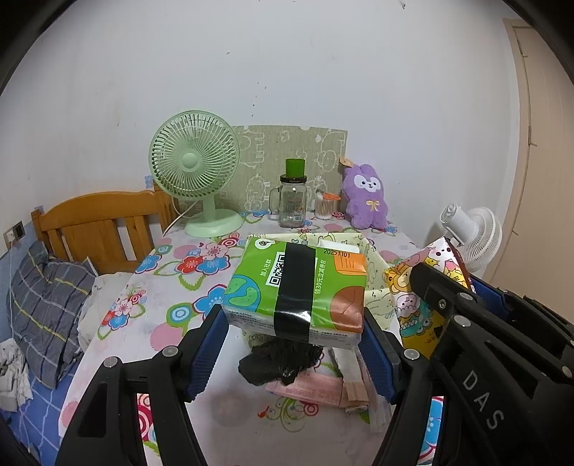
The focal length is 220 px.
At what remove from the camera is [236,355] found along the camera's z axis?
264 mm

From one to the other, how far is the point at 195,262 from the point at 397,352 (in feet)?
1.48

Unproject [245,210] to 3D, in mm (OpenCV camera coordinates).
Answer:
(-147, -133, 724)

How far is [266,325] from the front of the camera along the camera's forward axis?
10.6cm

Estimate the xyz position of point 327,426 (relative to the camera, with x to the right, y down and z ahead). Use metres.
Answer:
(0.041, 0.191, 0.181)

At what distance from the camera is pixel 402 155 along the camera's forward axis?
2.189ft

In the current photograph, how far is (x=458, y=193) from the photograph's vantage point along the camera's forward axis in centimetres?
75.8

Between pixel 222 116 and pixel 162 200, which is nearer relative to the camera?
pixel 222 116

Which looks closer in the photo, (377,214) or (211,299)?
(211,299)

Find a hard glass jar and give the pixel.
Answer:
(291, 204)

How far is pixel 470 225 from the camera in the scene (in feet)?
2.04

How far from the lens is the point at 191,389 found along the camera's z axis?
2.43 inches

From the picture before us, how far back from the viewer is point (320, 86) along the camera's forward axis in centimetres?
53.8

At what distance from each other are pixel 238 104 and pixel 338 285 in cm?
65.9

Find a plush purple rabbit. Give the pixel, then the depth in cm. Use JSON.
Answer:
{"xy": [366, 203], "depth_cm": 60.5}

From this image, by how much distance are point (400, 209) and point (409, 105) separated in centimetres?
40.8

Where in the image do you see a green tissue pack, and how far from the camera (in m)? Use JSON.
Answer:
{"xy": [296, 292], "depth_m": 0.109}

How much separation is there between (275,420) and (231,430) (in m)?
0.05

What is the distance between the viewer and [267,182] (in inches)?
26.98

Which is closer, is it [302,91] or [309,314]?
[309,314]
